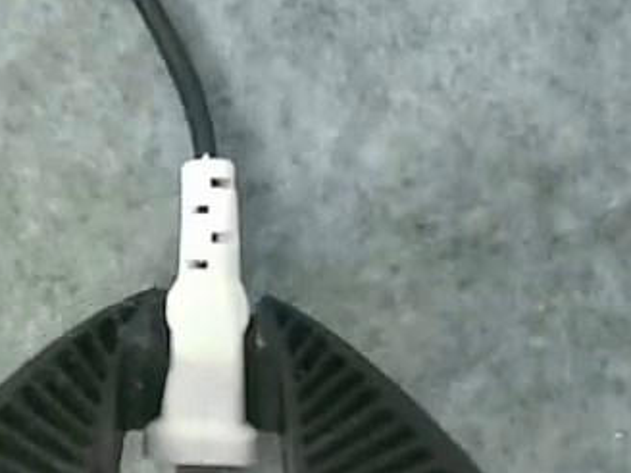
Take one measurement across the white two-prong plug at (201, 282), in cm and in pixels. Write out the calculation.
Actual span ≈ 4.2 cm
Endpoints: (201, 158), (201, 464)
Apparent span = 464 − 158 = 306 px
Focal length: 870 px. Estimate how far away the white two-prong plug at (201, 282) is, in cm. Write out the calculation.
Depth = focal length × actual span ÷ apparent span = 870 × 4.2 ÷ 306 = 11.9 cm
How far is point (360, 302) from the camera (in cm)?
13.0
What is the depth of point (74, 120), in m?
0.13
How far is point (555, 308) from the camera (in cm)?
12.9
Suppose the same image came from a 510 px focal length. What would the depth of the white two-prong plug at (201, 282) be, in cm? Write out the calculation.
Depth = focal length × actual span ÷ apparent span = 510 × 4.2 ÷ 306 = 7.0 cm
